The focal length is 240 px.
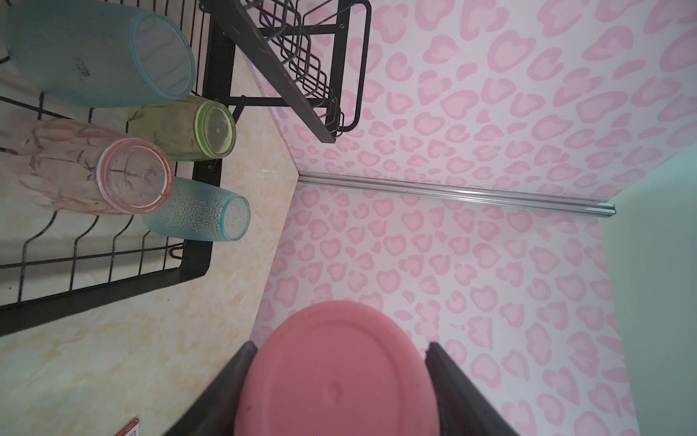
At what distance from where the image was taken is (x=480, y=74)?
1.580 ft

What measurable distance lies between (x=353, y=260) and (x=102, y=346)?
0.577 meters

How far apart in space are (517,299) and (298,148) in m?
0.756

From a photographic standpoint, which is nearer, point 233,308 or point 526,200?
point 233,308

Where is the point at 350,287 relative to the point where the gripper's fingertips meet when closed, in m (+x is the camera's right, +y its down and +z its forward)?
(0.029, 0.148, 0.645)

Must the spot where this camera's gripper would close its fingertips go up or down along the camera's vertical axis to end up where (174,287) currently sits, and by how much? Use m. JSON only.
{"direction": "down", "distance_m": 0.058}

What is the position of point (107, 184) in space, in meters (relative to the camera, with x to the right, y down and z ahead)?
(-0.186, -0.025, 0.195)

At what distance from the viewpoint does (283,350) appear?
7.4cm

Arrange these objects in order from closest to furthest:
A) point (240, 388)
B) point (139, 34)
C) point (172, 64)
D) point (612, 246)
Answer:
point (240, 388) < point (139, 34) < point (172, 64) < point (612, 246)

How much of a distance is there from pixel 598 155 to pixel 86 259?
3.186 ft

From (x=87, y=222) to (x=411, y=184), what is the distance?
75.2 centimetres

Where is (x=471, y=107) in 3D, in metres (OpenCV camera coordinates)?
(0.293, -0.230, 0.545)

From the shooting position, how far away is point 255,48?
0.147 meters

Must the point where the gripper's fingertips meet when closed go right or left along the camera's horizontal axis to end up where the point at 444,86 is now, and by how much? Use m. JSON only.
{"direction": "right", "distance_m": 0.220}

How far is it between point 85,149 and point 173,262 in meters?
0.232

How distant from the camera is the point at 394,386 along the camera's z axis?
0.068 m

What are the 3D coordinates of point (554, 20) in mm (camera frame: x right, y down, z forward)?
(344, -296, 390)

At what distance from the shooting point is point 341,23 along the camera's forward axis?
332 mm

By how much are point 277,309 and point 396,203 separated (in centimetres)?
49.5

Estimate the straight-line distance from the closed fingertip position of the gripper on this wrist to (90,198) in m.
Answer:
0.235

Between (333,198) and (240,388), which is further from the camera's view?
(333,198)

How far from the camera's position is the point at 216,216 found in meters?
0.292

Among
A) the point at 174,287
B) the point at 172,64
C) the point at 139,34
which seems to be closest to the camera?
the point at 139,34

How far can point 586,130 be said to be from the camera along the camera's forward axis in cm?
53.8

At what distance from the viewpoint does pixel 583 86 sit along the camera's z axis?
1.523 ft

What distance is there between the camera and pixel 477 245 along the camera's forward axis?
733 millimetres

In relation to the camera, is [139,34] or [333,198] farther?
[333,198]
